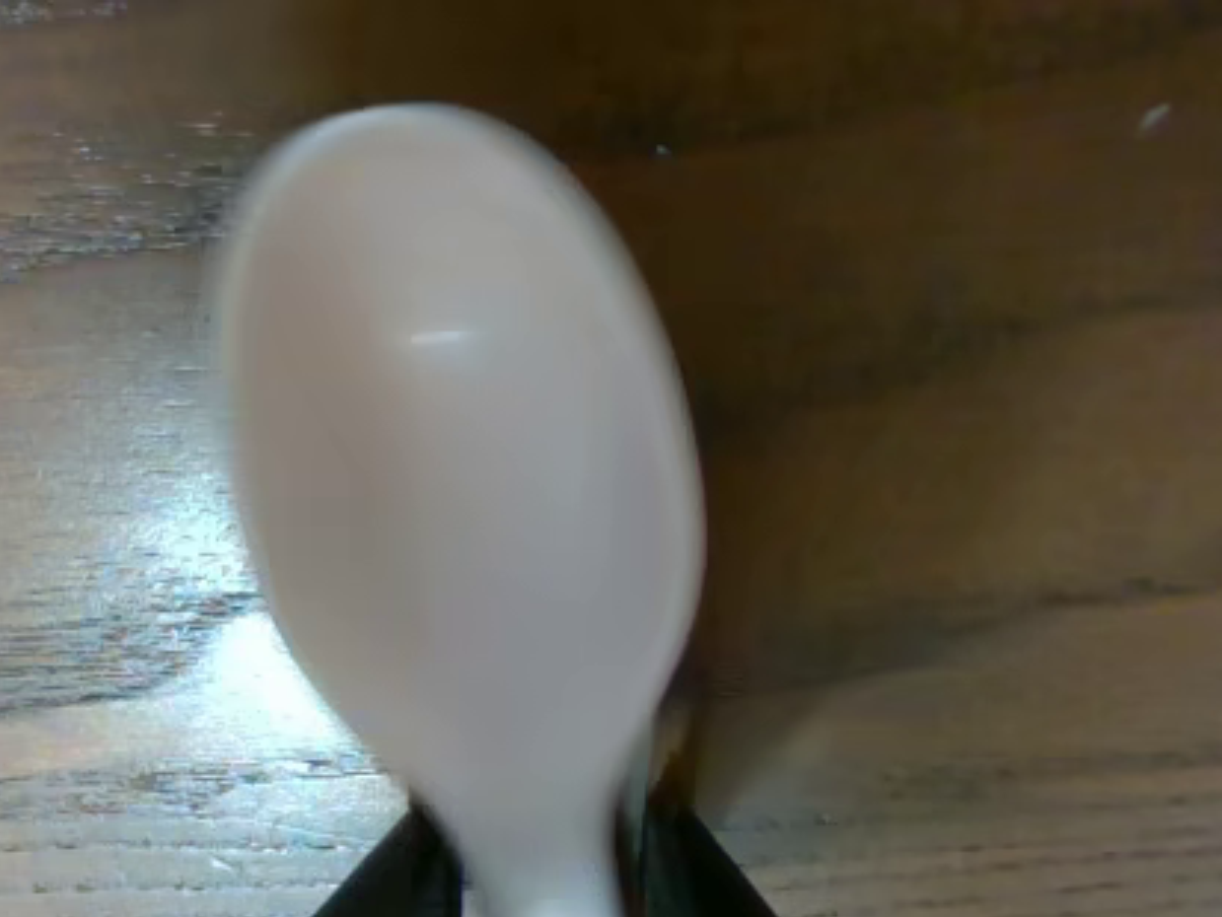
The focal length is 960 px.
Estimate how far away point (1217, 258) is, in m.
0.067
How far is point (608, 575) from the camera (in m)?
0.075
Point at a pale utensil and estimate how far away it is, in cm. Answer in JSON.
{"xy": [471, 507], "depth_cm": 7.3}
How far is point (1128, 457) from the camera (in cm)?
7.4
